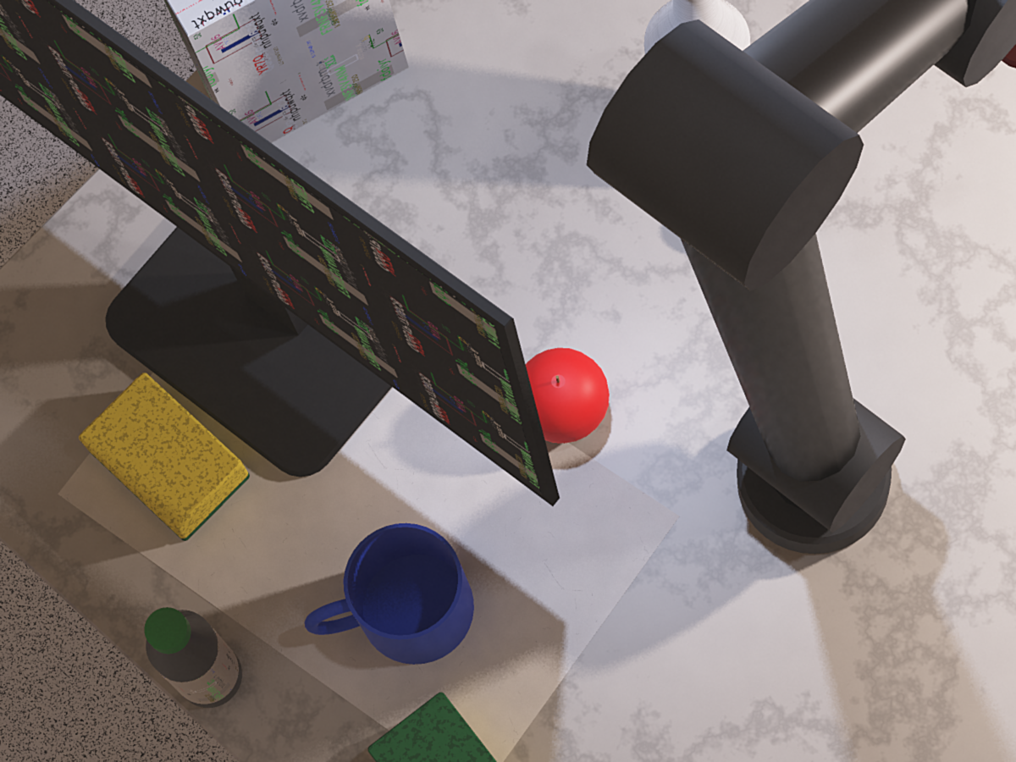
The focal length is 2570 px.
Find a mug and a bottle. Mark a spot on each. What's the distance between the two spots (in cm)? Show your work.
Mug: at (402, 595), depth ≈ 191.6 cm
Bottle: at (192, 657), depth ≈ 179.4 cm
Offset in the image plane ≈ 14.5 cm
Depth offset = 191.6 - 179.4 = 12.2 cm
Straight-line distance = √(offset in the image plane² + depth offset²) = √(14.5² + 12.2²) = 18.9 cm
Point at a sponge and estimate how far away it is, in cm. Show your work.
Pixel: (164, 456)
Edge pixels: (110, 404), (218, 507)
Apparent span = √((218 - 110)² + (507 - 404)²) = 149 px
Actual span ≈ 11.5 cm
Depth = focal length × actual span / apparent span = 2570 × 11.5 / 149 = 198.4 cm
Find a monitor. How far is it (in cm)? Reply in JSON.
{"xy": [274, 263], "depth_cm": 175.5}
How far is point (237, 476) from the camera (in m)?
1.94
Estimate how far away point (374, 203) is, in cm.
202.5
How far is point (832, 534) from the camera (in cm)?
186.9
